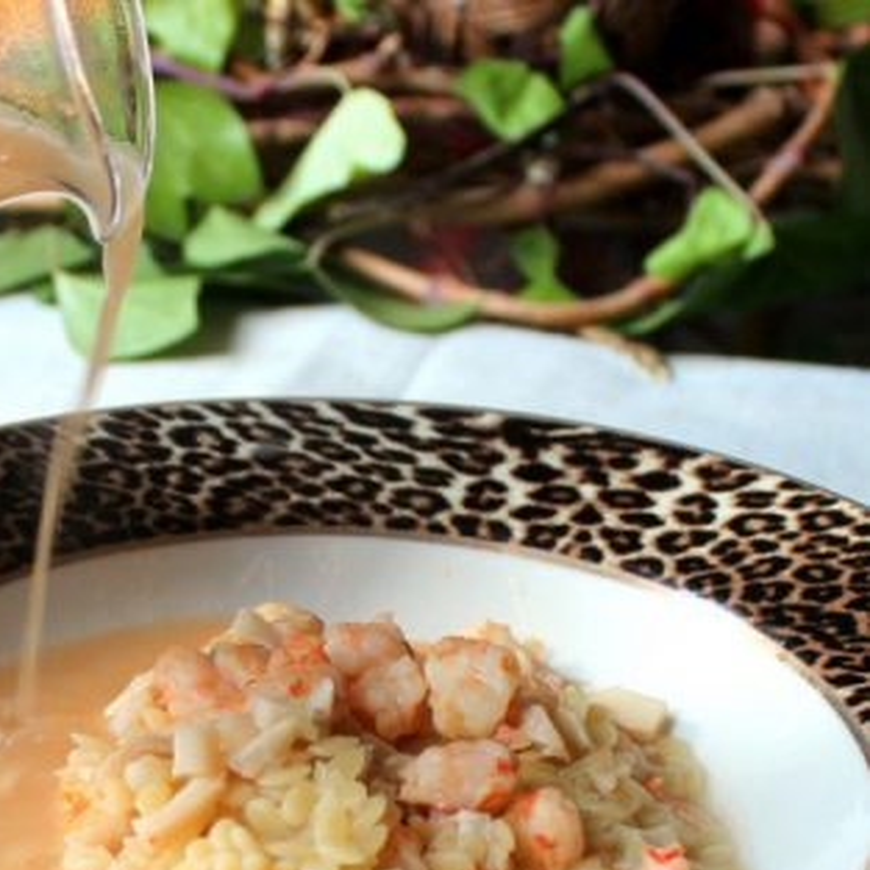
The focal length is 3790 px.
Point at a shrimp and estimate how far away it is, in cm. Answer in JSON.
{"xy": [460, 776], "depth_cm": 74.9}
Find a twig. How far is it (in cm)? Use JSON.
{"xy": [624, 170], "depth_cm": 108.0}
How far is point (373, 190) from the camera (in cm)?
107.5
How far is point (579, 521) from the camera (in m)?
0.853
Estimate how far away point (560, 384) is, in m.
1.009
